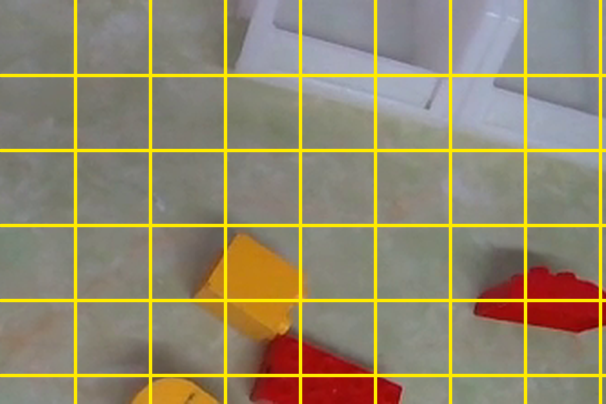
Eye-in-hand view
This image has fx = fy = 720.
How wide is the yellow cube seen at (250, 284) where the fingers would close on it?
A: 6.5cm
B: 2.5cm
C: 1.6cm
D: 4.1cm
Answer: D: 4.1cm
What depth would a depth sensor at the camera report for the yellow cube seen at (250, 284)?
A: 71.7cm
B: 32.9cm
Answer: B: 32.9cm
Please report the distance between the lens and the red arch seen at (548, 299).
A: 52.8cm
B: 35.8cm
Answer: B: 35.8cm
